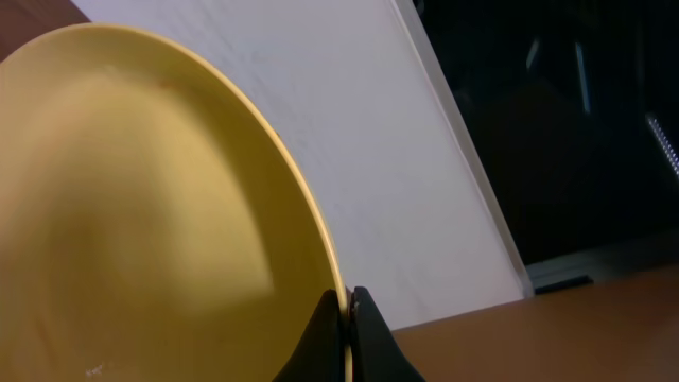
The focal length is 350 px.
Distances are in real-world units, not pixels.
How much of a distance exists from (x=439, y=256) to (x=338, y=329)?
2.319 ft

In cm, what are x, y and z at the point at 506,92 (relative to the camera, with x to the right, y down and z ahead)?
(29.6, -16.8, 59.4)

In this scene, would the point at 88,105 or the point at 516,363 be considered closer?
the point at 88,105

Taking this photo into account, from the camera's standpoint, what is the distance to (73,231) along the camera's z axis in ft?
0.47

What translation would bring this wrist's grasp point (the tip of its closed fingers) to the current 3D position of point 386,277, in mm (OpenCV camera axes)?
(115, 167, 695)

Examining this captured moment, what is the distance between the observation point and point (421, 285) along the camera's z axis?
0.81 m

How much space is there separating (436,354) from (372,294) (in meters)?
0.22

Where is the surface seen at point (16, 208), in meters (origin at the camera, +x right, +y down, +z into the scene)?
(-0.134, 0.008, 0.143)

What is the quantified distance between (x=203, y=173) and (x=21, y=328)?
11.2 centimetres

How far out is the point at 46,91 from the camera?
0.13 meters

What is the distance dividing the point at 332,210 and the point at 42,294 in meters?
0.53

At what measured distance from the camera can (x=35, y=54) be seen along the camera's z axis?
0.12m

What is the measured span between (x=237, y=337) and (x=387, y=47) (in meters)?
0.43

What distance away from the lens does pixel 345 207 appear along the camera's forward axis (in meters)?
0.65

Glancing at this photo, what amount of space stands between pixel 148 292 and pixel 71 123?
0.07 meters

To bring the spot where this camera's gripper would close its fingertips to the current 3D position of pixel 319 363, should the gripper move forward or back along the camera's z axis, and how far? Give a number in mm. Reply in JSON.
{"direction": "back", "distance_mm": 33}

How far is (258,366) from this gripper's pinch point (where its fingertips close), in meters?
0.05

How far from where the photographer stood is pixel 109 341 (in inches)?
5.69

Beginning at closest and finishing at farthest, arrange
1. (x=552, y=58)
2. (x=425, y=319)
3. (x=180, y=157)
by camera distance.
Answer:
(x=180, y=157) → (x=552, y=58) → (x=425, y=319)

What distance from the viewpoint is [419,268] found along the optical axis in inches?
30.10

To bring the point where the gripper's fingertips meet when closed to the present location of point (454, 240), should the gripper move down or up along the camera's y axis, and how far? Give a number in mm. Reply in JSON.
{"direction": "down", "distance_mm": 69}

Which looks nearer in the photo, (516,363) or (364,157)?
(364,157)

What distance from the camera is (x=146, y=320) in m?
0.14

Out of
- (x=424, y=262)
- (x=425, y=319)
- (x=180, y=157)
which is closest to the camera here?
(x=180, y=157)

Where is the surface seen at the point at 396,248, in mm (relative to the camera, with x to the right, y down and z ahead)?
(126, 125, 725)

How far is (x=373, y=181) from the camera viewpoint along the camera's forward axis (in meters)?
0.61

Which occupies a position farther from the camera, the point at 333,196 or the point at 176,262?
the point at 333,196
